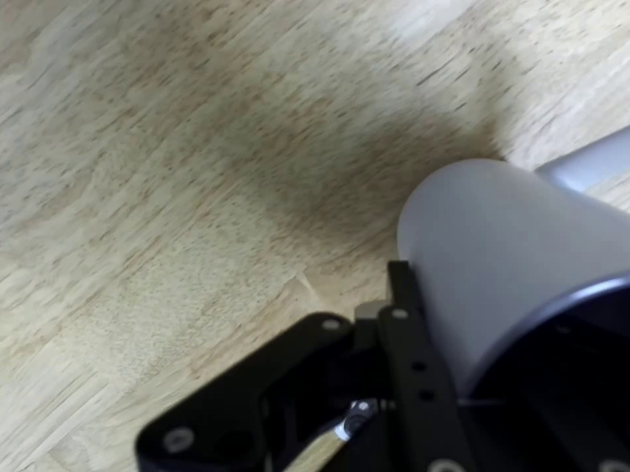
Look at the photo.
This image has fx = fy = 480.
From the lens, the surface at (196, 211) is about twenty-three centimetres away.
The camera is separated from the surface at (252, 67) by twenty-one centimetres.
Straight-line distance, the surface at (627, 59) to the surface at (196, 211): twenty centimetres.
Between the surface at (22, 212) and the surface at (627, 59), the greater distance from the camera belongs to the surface at (22, 212).
In this image, the depth of the surface at (292, 261) is roughly twenty-four centimetres.
The estimated depth of the surface at (457, 98) from the camera is twenty-one centimetres.
Along the camera's viewing axis, the surface at (13, 161) is twenty-three centimetres out.
